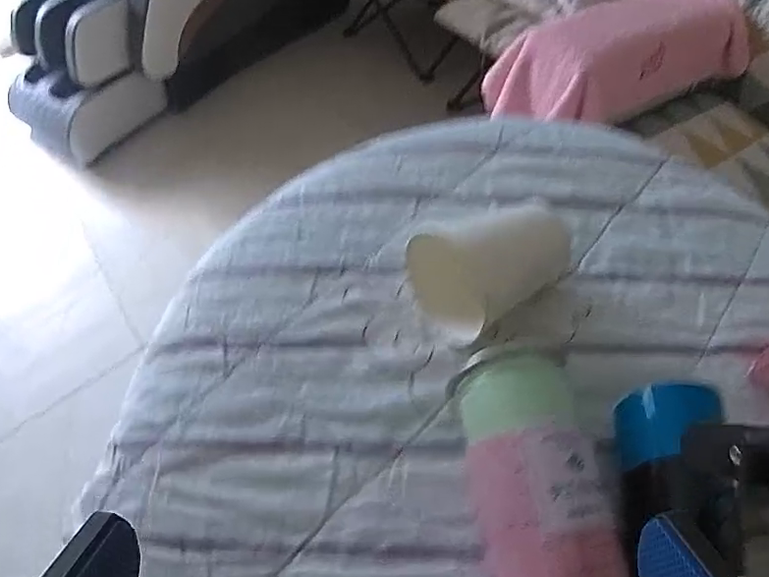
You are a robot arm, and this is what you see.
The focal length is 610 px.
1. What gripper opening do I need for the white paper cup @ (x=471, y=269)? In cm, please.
~6.2 cm.
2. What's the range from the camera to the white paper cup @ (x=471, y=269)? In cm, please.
~32.7 cm.
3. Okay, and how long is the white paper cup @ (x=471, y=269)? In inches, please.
~4.1 in.
